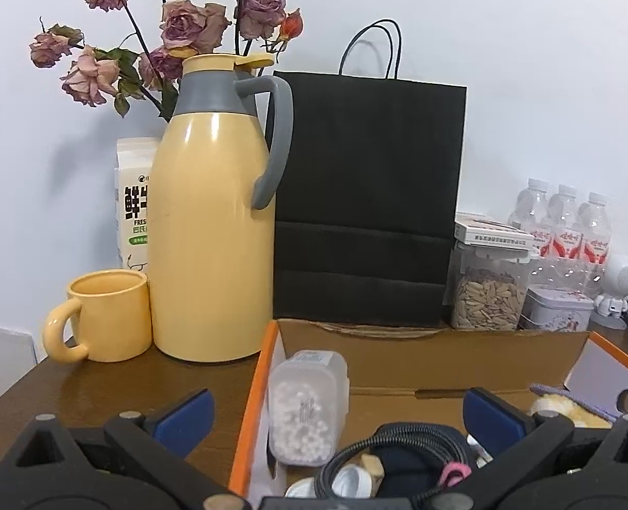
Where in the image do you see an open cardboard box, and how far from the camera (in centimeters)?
[447, 359], 33.7 centimeters

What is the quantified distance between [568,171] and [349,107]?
40.0cm

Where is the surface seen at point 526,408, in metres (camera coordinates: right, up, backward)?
(0.204, -0.145, -0.315)

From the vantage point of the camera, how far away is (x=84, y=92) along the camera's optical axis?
0.36 metres

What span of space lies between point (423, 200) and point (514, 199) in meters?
0.22

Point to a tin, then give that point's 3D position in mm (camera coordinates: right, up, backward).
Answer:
(557,306), at (345, -67, -477)

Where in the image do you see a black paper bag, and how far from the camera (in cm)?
[368,202], 49.4 cm

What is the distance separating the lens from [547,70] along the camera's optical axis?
527 millimetres

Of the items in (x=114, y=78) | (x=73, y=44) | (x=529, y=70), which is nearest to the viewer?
(x=114, y=78)

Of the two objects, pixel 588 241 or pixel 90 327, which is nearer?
pixel 90 327

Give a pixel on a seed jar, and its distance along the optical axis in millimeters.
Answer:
(489,296), 486 millimeters

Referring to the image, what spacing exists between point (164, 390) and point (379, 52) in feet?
1.80

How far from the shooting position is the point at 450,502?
2.13 inches

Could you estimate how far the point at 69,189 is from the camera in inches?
24.73

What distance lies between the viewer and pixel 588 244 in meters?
0.54

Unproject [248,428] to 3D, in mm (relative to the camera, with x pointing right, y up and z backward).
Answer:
(-35, -88, -185)

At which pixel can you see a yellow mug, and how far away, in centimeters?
[101, 317], 35.3 centimeters

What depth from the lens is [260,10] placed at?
0.38 metres

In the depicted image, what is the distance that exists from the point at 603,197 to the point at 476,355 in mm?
440

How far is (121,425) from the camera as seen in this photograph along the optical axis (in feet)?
0.28

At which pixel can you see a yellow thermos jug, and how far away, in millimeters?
(211, 228), 361 millimeters

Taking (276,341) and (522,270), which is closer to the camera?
(276,341)

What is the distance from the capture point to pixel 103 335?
0.36 m
